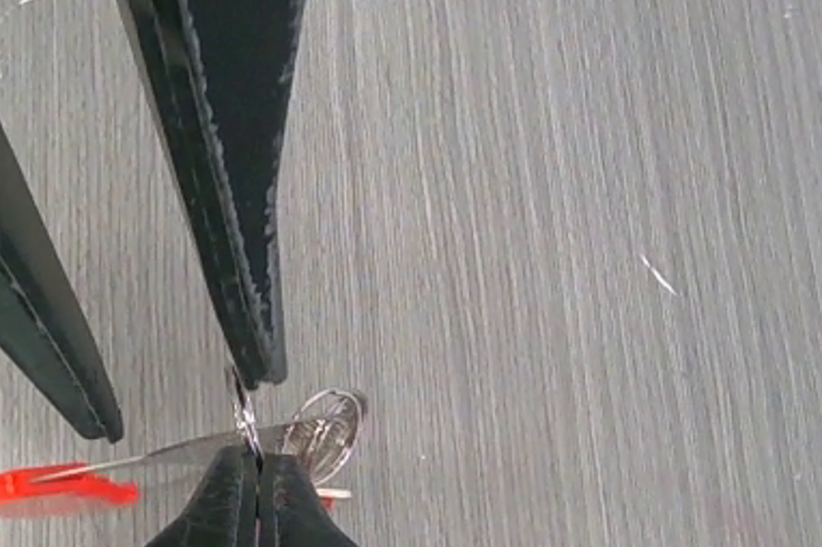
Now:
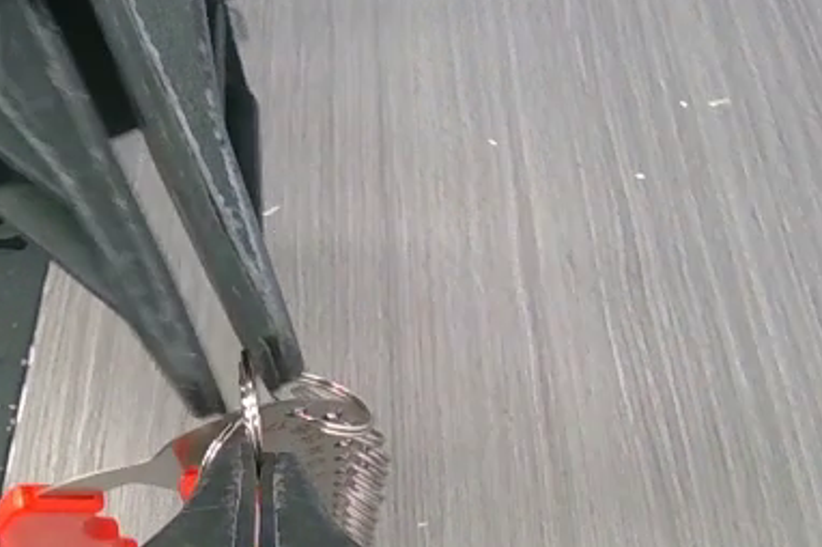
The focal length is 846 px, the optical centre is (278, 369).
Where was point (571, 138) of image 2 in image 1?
out of view
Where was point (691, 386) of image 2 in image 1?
[490, 223]
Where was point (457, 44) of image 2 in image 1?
out of view
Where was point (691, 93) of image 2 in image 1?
out of view
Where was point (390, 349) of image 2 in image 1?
hidden
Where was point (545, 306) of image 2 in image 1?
[361, 129]
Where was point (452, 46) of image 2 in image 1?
out of view
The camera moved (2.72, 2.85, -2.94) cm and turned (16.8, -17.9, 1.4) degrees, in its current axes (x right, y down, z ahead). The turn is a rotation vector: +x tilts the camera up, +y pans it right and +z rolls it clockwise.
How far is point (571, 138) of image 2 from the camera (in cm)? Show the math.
In image 1: out of view, so can't triangulate
Depth by eye: about 42.2 cm
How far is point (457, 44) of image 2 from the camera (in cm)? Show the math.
In image 1: out of view, so can't triangulate
Depth by eye: about 45.8 cm
